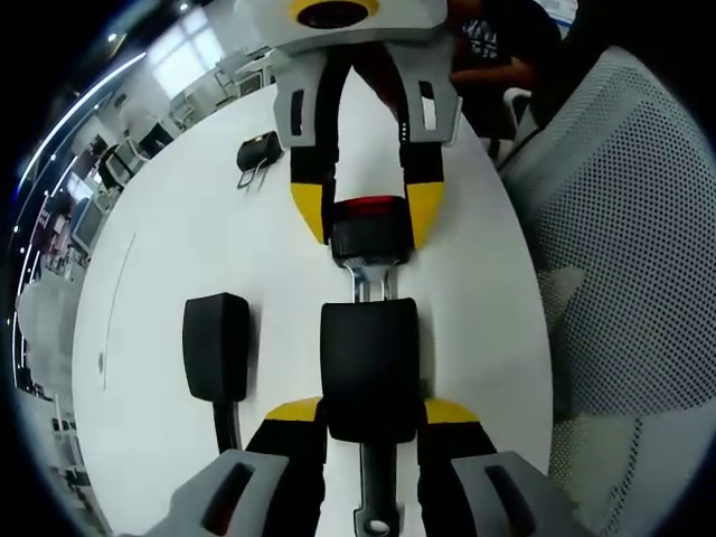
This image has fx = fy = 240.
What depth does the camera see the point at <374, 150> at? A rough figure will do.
about 20 cm
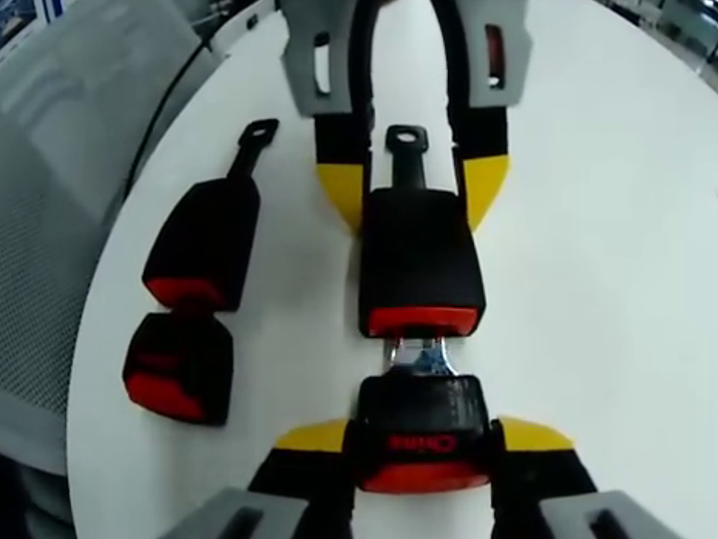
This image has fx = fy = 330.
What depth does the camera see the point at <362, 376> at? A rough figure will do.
about 14 cm
